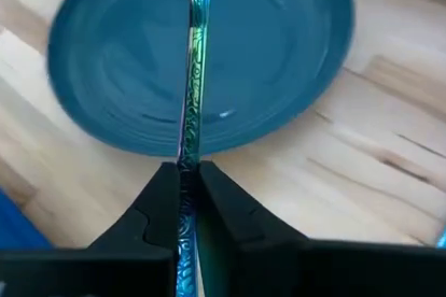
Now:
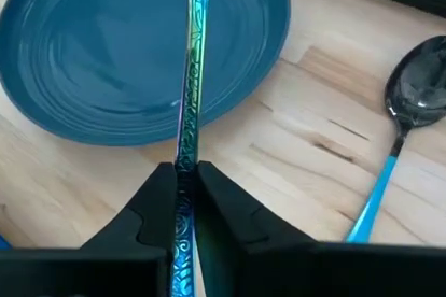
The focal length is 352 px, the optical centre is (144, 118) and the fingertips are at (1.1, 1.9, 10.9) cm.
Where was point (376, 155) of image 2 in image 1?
out of view
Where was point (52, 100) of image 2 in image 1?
[100, 107]
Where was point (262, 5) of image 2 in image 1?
[323, 13]
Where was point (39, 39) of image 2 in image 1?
[88, 45]
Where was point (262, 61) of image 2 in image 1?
[323, 72]
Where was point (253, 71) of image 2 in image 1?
[313, 82]
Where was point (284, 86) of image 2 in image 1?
[346, 97]
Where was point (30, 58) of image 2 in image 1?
[80, 65]
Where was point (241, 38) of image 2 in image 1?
[299, 47]
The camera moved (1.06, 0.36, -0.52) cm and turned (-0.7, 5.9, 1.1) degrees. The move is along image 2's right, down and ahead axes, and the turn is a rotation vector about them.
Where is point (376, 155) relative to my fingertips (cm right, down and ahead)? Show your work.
Same point in image 1: out of view, so can't triangulate
Estimated depth ≈ 23.3 cm
Right of the camera ≈ 15.5 cm
Down from the camera ≈ 2.5 cm
Offset = (right, down, depth) - fingertips = (15.5, 2.5, 23.3) - (1.1, 1.9, 10.9) = (14.4, 0.6, 12.4) cm
Would the fingertips close on that exact spot? no
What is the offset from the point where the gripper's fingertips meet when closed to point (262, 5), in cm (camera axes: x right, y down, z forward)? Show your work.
Same point in image 1: (323, 13)
Lens distortion: small, but there's too little parallax to triangulate reliably
Estimated depth ≈ 28.8 cm
Right of the camera = (x - centre x) · depth / focal length = (262 - 144) · 28.8 / 352 = 9.7 cm
Down from the camera = (y - centre y) · depth / focal length = (5 - 118) · 28.8 / 352 = -9.2 cm
Offset = (right, down, depth) - fingertips = (9.7, -9.2, 28.8) - (1.1, 1.9, 10.9) = (8.6, -11.1, 17.9) cm
Would the fingertips close on that exact spot? no
